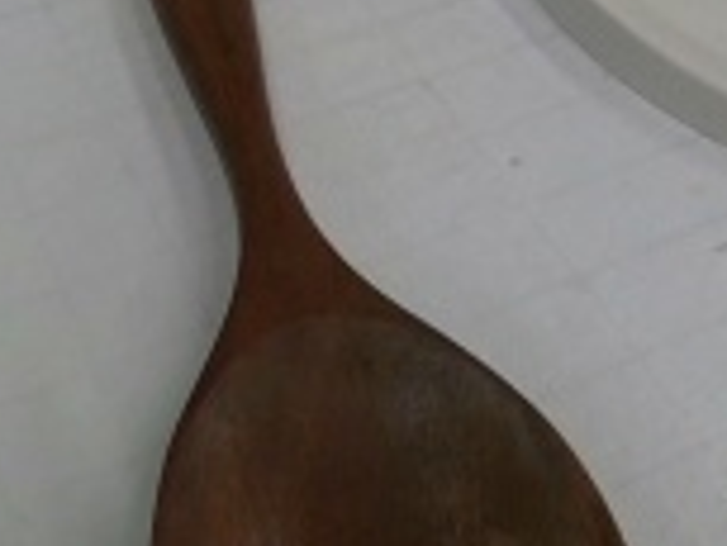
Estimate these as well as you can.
The range from the camera to the spot at pixel (344, 424) is 17.4 cm.
The range from the camera to the spot at pixel (501, 448) is 17.6 cm.
The range from the camera to the spot at pixel (577, 377) is 20.3 cm.
The range from the camera to the spot at pixel (586, 49) is 25.3 cm.
The range from the camera to the spot at pixel (601, 443) is 19.7 cm.
The range from the camera to the spot at pixel (306, 30) is 24.5 cm.
From the lens, the spot at pixel (601, 434) is about 19.8 cm away.
